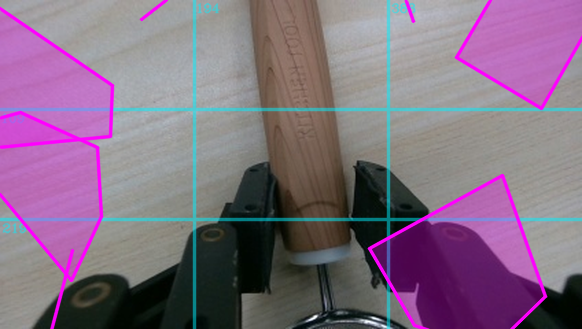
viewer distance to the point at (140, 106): 111 millimetres
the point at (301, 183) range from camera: 88 millimetres
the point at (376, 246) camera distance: 79 millimetres
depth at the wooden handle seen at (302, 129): 88 millimetres
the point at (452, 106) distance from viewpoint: 121 millimetres
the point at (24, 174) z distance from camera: 108 millimetres
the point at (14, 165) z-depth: 108 millimetres
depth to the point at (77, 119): 109 millimetres
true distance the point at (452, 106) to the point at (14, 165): 169 millimetres
